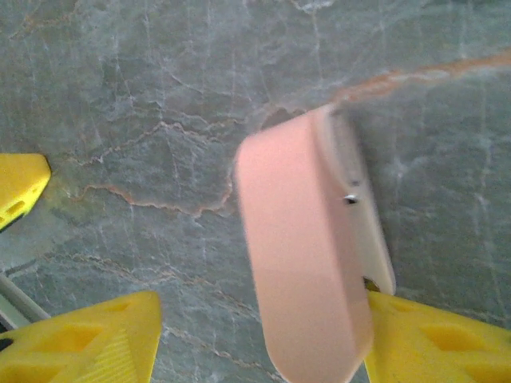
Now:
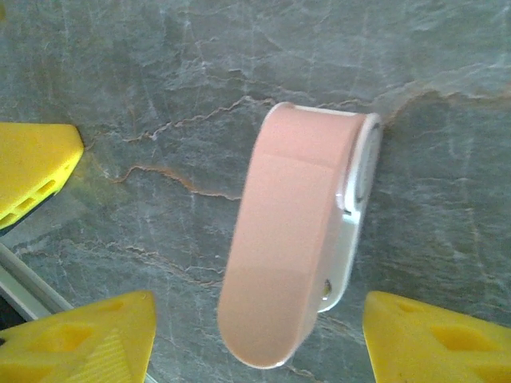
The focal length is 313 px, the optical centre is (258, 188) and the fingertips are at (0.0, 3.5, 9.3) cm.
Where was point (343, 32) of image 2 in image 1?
[220, 68]
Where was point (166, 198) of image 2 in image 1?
[113, 210]
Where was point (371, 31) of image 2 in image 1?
[238, 66]
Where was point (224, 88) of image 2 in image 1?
[146, 116]
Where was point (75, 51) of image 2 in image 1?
[40, 93]
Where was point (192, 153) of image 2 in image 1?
[128, 171]
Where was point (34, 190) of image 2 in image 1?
[4, 210]
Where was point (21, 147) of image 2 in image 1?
out of view
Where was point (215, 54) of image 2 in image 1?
[138, 90]
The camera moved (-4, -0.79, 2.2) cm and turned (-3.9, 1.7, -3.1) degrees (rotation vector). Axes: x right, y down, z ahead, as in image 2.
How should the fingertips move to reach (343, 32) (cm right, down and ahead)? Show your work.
In image 1: (220, 68)
Lens distortion: small
Corrected for the turn = (220, 68) rotated by (3.9, -1.7, 3.1) degrees = (217, 40)
Disparity in x = 217 - 343 = -126 px
Pixels from centre = 217 - 258 = -41 px
Depth = (focal length × move right - pixels from centre × move ahead) / disparity = (313 × (-4) - (-41) × 2.2) / (-126) = (-1252 - (-90.2)) / (-126) = -1161.8 / (-126) = 9.2 cm
Right of the camera = (x - centre x) × depth / focal length = (343 - 258) × 9.2 / 313 = 2.5 cm
Down from the camera = (y - centre y) × depth / focal length = (32 - 188) × 9.2 / 313 = -4.6 cm
From the fingertips = (right, down, depth) - fingertips = (2.5, -4.6, 9.2) - (0.0, 3.5, 9.3) = (2.5, -8.1, -0.1) cm
If I closed now, would that point be between the fingertips? no
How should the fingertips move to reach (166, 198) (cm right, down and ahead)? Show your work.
In image 1: (113, 210)
Lens distortion: small
Corrected for the turn = (113, 210) rotated by (3.9, -1.7, 3.1) degrees = (101, 181)
Disparity in x = 101 - 166 = -65 px
Pixels from centre = 101 - 258 = -157 px
Depth = (focal length × move right - pixels from centre × move ahead) / disparity = (313 × (-4) - (-157) × 2.2) / (-65) = (-1252 - (-345.4)) / (-65) = -906.6 / (-65) = 13.9 cm
Right of the camera = (x - centre x) × depth / focal length = (166 - 258) × 13.9 / 313 = -4.1 cm
Down from the camera = (y - centre y) × depth / focal length = (198 - 188) × 13.9 / 313 = 0.4 cm
From the fingertips = (right, down, depth) - fingertips = (-4.1, 0.4, 13.9) - (0.0, 3.5, 9.3) = (-4.1, -3.1, 4.6) cm
If I closed now, would that point be between the fingertips? no
